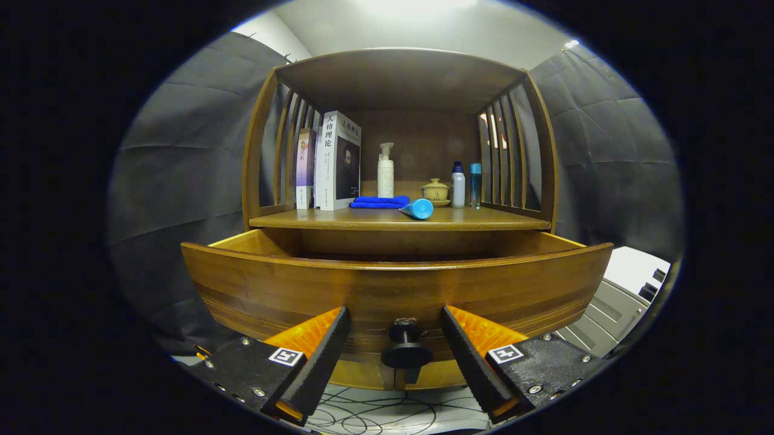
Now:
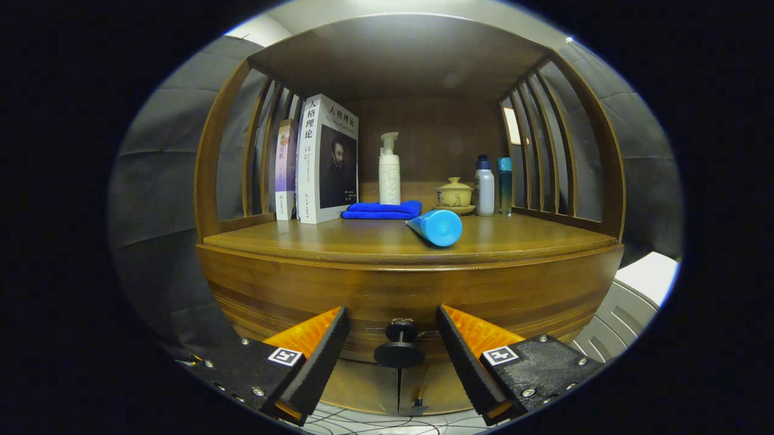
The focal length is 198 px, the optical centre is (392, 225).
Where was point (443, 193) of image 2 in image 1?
[426, 190]
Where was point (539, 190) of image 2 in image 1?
[500, 187]
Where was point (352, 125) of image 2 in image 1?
[356, 135]
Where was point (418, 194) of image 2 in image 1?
[407, 190]
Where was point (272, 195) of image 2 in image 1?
[293, 189]
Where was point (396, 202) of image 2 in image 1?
[391, 196]
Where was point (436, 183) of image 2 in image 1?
[421, 183]
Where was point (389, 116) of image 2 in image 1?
[387, 126]
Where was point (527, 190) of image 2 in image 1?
[493, 188]
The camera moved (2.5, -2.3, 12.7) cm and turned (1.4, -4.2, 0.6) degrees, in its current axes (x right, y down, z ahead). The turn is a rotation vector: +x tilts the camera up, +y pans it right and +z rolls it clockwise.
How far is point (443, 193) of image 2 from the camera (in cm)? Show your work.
Match in image 1: (426, 190)
Lens distortion: small
Without the rotation = (426, 190) rotated by (-1.4, 4.2, -0.6) degrees = (441, 194)
Shift in x = 441 - 443 = -2 px, too small to triangulate
Depth ≈ 36.9 cm
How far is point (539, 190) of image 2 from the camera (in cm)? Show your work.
Match in image 1: (500, 187)
Lens distortion: too large to triangulate
Depth ≈ 31.1 cm
